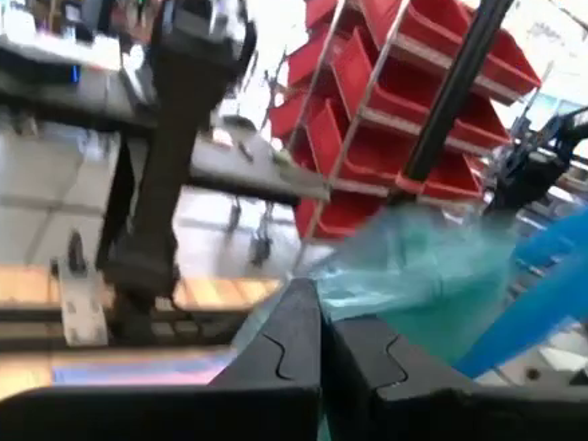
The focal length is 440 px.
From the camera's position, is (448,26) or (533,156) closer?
(533,156)

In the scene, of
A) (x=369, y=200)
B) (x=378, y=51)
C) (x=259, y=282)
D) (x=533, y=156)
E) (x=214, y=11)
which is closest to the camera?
(x=214, y=11)

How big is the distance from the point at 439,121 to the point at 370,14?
1675 millimetres

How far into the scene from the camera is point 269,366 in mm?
63

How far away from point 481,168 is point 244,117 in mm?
1738

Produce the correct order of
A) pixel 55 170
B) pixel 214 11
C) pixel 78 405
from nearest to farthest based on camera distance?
1. pixel 78 405
2. pixel 214 11
3. pixel 55 170

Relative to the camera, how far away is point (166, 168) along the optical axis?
472mm

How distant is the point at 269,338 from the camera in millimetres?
72

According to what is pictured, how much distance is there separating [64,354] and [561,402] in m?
0.599

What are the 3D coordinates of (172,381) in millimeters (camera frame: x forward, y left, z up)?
(544, 155, -204)

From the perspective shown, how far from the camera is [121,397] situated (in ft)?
0.112

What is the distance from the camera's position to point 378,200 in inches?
92.23

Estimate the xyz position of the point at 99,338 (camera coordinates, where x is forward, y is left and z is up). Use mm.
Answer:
(552, 252, -153)

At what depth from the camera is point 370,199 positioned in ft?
7.610

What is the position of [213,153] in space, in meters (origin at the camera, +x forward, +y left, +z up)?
(1.028, 0.191, 0.159)

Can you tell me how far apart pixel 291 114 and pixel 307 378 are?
8.264ft

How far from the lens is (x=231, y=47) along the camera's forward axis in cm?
41.8

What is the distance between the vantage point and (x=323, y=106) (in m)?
2.310

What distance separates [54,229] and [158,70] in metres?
2.123

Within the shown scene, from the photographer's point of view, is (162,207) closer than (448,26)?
Yes

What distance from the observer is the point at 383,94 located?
1.986m

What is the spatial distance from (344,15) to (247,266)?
1.433 meters

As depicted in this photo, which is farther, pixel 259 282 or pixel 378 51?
pixel 378 51
